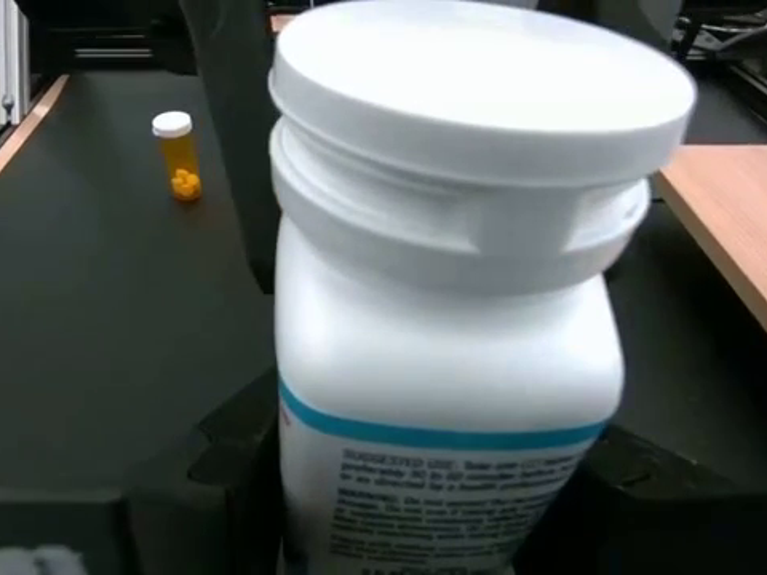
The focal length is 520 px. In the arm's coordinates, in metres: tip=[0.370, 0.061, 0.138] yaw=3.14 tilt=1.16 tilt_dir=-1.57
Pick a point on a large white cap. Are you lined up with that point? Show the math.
Large white cap: pixel (464, 90)
Going straight down, the gripper lands: below the picture
Offset right in the picture ~ 0.002 m
Offset up in the picture ~ -0.019 m, after correcting for the viewing angle (in raw pixels, the point is above the landing spot)
Picture right, in the arm's axes = (cos(yaw), sin(yaw)) = (cos(3.14), sin(3.14)) = (-1.000, 0.002)
Picture up, in the arm's axes = (-sin(yaw), cos(yaw)) = (-0.002, -1.000)
Move = offset right * picture right + offset up * picture up = 0.002 * (-1.000, 0.002) + (-0.019) * (-0.002, -1.000) = (-0.002, 0.019) m
Target = tip + move = (0.370, 0.061) + (-0.002, 0.019) = (0.368, 0.080) m
Length of the move = sqrt((-0.002)**2 + 0.019**2) = 0.019 m
Lined up (within 0.02 m)? 0.019 < 0.02, so yes
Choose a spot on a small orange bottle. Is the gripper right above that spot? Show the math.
Small orange bottle: pixel (173, 122)
Going straight down, the gripper lands: below the picture
Offset right in the picture ~ -0.123 m
Offset up in the picture ~ 0.276 m
Picture right, in the arm's axes = (cos(yaw), sin(yaw)) = (cos(3.14), sin(3.14)) = (-1.000, 0.002)
Picture up, in the arm's axes = (-sin(yaw), cos(yaw)) = (-0.002, -1.000)
Move = offset right * picture right + offset up * picture up = -0.123 * (-1.000, 0.002) + 0.276 * (-0.002, -1.000) = (0.122, -0.276) m
Target = tip + move = (0.370, 0.061) + (0.122, -0.276) = (0.492, -0.215) m
Length of the move = sqrt(0.122**2 + (-0.276)**2) = 0.302 m
Lined up (within 0.02 m)? 0.302 >= 0.02, so no
